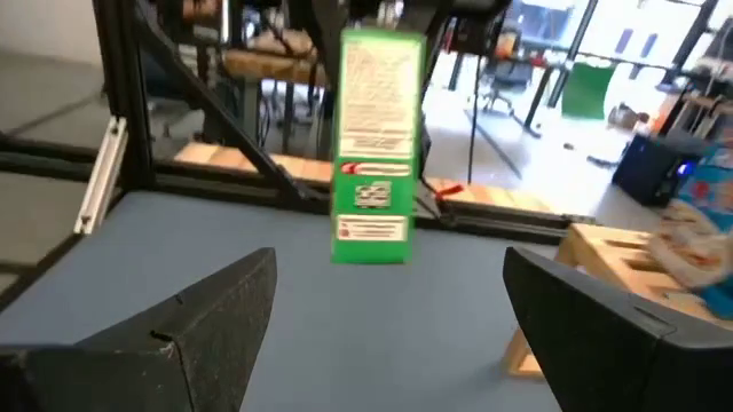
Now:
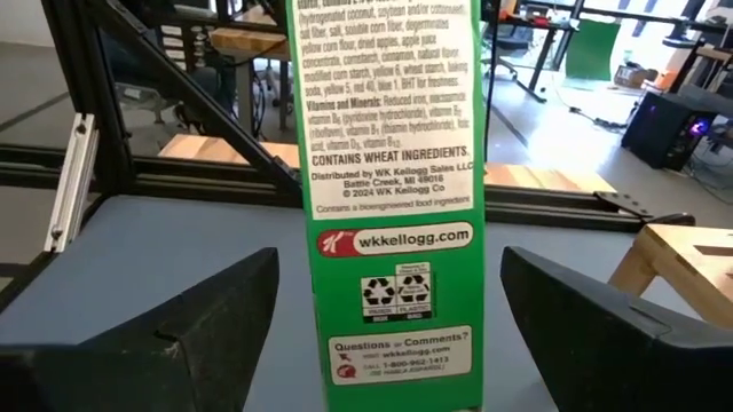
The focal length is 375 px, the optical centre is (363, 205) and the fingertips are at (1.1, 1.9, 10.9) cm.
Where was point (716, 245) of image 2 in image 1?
[622, 241]
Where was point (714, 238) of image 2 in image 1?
[624, 237]
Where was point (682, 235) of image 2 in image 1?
[596, 232]
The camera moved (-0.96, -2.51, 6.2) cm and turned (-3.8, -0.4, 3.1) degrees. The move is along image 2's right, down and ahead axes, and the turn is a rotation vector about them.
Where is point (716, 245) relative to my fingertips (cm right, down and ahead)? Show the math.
Same point in image 1: (622, 241)
Lens distortion: small
Without the rotation = (622, 241) rotated by (3.8, 0.4, -3.1) degrees = (626, 202)
Parallax in x = 626 − 716 = -90 px
Pixels from centre = 626 − 363 = 263 px
Depth = (focal length × move right − pixels from centre × move ahead) / parallax = (375 × (-0.96) − 263 × 6.2) / (-90) = (-360 − 1630.6) / (-90) = -1990.6 / (-90) = 22.1 cm
Right of the camera ≈ 21.1 cm
Down from the camera ≈ 2.4 cm
From the fingertips = (right, down, depth) − fingertips = (21.1, 2.4, 22.1) − (1.1, 1.9, 10.9) = (20.0, 0.5, 11.2) cm
Between the fingers? no
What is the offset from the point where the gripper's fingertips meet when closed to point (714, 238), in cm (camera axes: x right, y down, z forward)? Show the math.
Same point in image 1: (624, 237)
Lens distortion: small
Without the rotation = (624, 237) rotated by (3.8, 0.4, -3.1) degrees = (628, 198)
Parallax in x = 628 − 714 = -86 px
Pixels from centre = 628 − 363 = 265 px
Depth = (focal length × move right − pixels from centre × move ahead) / parallax = (375 × (-0.96) − 265 × 6.2) / (-86) = (-360 − 1643) / (-86) = -2003 / (-86) = 23.3 cm
Right of the camera ≈ 22.1 cm
Down from the camera ≈ 2.1 cm
From the fingertips = (right, down, depth) − fingertips = (22.1, 2.1, 23.3) − (1.1, 1.9, 10.9) = (21.0, 0.2, 12.4) cm
Between the fingers? no
